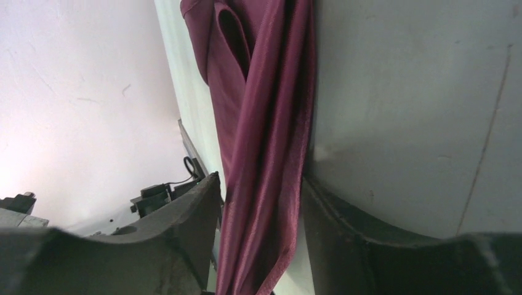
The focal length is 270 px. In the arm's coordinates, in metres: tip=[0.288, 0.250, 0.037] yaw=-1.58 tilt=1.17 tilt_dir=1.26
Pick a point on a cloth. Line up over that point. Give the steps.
Cloth: at (252, 91)
Spot straight below the gripper: (260, 177)
Error right in the picture ≈ -0.008 m
Error up in the picture ≈ 0.049 m
Picture right, in the arm's axes = (cos(yaw), sin(yaw)) = (cos(-1.58), sin(-1.58)) = (-0.009, -1.000)
Picture up, in the arm's axes = (-sin(yaw), cos(yaw)) = (1.000, -0.009)
Move = error right * picture right + error up * picture up = -0.008 * (-0.009, -1.000) + 0.049 * (1.000, -0.009) = (0.049, 0.008) m
Goal = tip + move = (0.288, 0.250) + (0.049, 0.008) = (0.337, 0.258) m
Distance to move = sqrt(0.049^2 + 0.008^2) = 0.050 m
Lined up before the move (within 0.02 m)? 0.050 >= 0.02, so no
